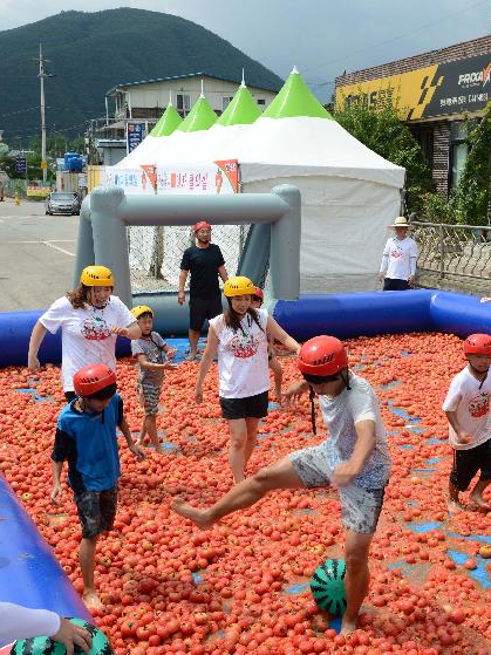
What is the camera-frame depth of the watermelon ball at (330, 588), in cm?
541.8
